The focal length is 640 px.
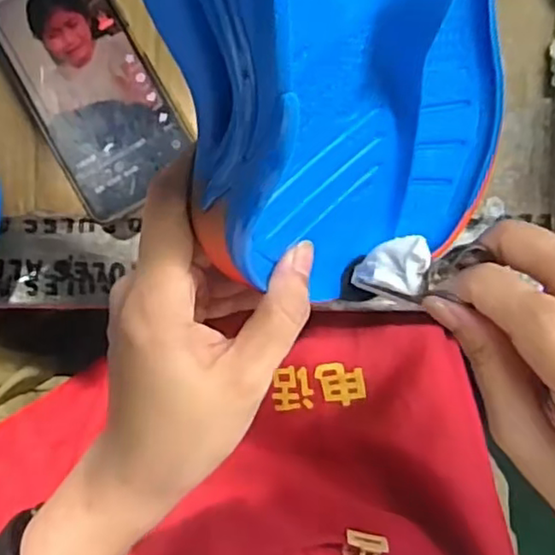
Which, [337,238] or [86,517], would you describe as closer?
[86,517]

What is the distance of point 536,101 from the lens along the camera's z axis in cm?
40.7

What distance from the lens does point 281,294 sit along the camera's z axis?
0.236 meters

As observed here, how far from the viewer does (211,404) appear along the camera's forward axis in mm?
227

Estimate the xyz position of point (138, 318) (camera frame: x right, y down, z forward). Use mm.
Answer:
(-47, 14, 212)

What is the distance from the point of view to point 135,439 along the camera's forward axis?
228mm

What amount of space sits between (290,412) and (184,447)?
9.57 inches

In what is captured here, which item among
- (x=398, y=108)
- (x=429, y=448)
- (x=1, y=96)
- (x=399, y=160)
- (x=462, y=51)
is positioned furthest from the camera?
(x=429, y=448)

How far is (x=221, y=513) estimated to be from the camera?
42.5cm

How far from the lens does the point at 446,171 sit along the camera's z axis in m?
0.362

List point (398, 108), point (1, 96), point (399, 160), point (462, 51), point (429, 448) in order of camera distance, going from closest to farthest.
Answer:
point (398, 108)
point (399, 160)
point (462, 51)
point (1, 96)
point (429, 448)

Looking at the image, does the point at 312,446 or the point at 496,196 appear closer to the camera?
the point at 496,196

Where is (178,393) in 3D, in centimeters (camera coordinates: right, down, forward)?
(-3.5, 4.1, 22.2)

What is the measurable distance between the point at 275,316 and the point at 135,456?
0.241 ft

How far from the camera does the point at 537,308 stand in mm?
227

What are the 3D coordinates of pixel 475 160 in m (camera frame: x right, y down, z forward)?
(0.103, -0.062, 0.357)

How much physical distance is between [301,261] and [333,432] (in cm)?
24.2

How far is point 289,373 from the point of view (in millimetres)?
462

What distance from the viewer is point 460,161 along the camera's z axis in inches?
14.15

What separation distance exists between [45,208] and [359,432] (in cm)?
26.0

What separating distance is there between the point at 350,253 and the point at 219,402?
9.3cm

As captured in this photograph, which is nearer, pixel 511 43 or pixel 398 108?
pixel 398 108

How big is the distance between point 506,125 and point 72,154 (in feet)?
0.861
